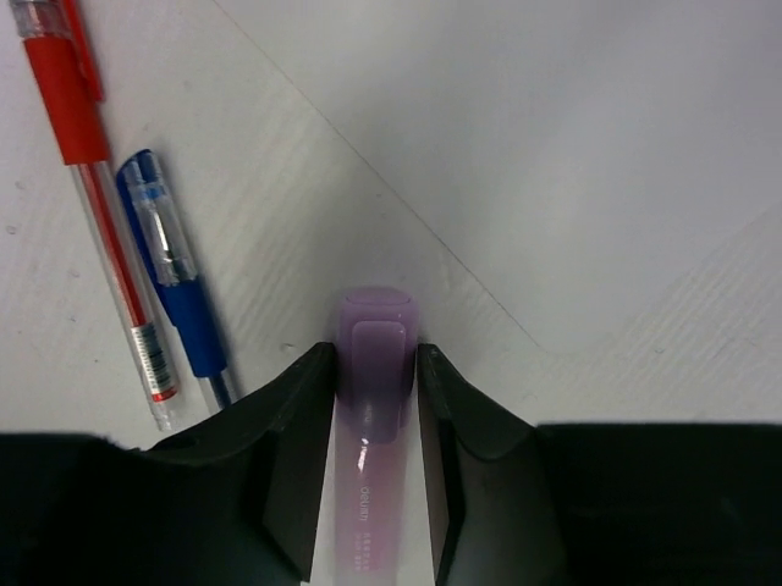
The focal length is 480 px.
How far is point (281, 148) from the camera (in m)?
0.13
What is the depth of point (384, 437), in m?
0.15
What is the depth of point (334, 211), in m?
0.14
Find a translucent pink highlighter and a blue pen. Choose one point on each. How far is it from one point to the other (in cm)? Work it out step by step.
Translucent pink highlighter: pixel (379, 316), depth: about 13.7 cm
Blue pen: pixel (148, 202), depth: about 12.7 cm
Gap across the image: about 6.9 cm
Depth gap = 13.7 - 12.7 = 1.0 cm
Distance = sqrt(gap across the image^2 + depth gap^2) = sqrt(6.9^2 + 1.0^2) = 7.0 cm
